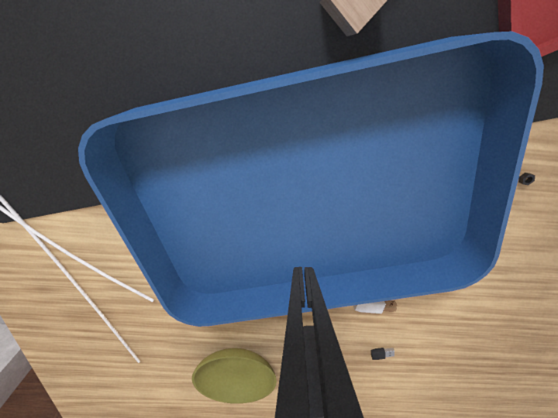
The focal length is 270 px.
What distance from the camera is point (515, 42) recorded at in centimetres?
15.3

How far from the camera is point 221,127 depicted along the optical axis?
213 millimetres

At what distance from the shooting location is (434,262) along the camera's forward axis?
10.92 inches

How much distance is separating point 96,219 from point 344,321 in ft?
0.96

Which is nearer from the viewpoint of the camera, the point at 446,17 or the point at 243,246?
the point at 446,17

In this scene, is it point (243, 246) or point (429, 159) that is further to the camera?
point (243, 246)

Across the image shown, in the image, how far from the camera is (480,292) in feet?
1.02

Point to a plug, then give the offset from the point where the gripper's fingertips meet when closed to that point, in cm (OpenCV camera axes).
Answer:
(377,306), offset (9.7, 8.0, 17.5)

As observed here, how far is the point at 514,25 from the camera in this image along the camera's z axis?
17.5 cm

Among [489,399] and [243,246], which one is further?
[489,399]

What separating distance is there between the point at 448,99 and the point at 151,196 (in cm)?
25.3

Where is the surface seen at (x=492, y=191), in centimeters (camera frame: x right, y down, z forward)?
(17.0, -1.4, 21.7)

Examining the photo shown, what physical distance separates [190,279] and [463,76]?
30.0cm

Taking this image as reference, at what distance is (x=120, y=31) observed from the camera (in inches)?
7.25

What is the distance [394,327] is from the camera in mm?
339

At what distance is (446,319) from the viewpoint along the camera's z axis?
332 millimetres

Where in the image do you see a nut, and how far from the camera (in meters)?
[528, 179], 0.240 meters

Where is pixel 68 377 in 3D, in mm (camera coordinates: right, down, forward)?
(-298, 239, 386)

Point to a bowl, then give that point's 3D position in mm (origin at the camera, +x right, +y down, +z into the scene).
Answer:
[234,376], at (-62, 234, 380)

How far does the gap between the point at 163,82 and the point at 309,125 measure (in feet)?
0.37

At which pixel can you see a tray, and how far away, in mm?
(323, 179), 235 mm
